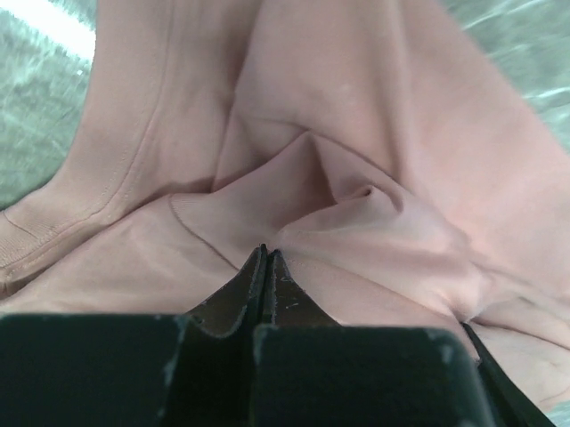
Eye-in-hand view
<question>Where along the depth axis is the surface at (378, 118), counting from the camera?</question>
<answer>That's 0.152 m.</answer>
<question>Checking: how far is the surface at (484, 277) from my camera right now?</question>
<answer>About 0.232 m.</answer>
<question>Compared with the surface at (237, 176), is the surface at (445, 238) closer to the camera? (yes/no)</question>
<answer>No</answer>
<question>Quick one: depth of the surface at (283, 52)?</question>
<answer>It's about 0.128 m away.</answer>
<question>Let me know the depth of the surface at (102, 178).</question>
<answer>Close to 0.144 m.</answer>
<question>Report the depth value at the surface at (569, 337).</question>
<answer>0.362 m from the camera.</answer>
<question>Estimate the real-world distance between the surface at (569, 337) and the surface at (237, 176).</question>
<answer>roughly 0.409 m</answer>
